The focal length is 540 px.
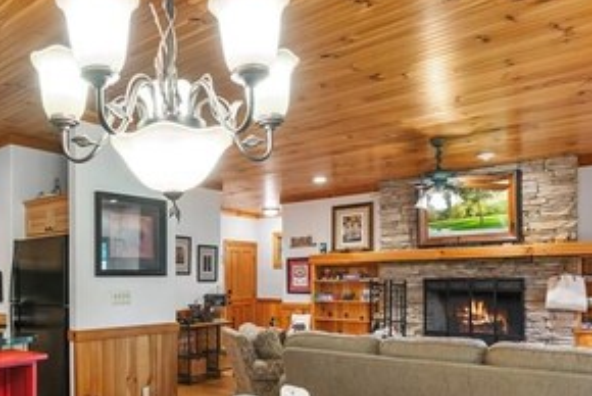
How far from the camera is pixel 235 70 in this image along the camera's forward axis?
144cm

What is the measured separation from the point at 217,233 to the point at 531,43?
13.5ft

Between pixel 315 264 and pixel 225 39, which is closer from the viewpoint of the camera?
pixel 225 39

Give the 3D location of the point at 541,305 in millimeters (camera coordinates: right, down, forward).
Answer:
(2578, 1230, 6562)

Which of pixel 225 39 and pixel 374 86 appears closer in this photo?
pixel 225 39

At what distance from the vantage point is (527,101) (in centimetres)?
445

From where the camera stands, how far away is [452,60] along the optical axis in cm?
353

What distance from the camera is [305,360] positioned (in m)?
3.79

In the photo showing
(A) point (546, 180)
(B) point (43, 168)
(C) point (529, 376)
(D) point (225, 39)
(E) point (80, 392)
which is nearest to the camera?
(D) point (225, 39)

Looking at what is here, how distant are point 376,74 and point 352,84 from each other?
0.20 m

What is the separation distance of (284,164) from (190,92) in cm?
442

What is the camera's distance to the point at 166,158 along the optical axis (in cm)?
140

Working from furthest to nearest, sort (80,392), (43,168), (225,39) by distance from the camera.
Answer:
(43,168) > (80,392) > (225,39)

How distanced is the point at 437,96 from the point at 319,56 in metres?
1.24

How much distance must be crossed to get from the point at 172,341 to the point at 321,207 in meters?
4.18

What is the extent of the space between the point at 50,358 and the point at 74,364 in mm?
260

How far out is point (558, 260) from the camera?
6.59m

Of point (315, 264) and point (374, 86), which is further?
point (315, 264)

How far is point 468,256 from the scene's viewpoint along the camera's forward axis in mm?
6641

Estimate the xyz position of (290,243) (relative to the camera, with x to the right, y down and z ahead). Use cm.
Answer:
(-14, 75, 867)

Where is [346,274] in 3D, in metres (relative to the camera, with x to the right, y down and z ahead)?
(0.62, 1.09, 7.77)

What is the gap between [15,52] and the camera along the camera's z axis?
2.78 meters

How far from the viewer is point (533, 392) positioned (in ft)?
10.5
